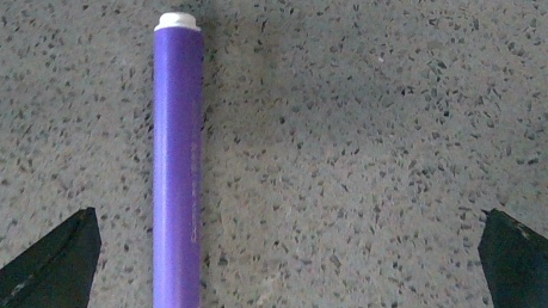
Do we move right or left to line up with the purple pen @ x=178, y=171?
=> left
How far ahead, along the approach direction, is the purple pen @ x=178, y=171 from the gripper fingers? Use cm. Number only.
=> 5
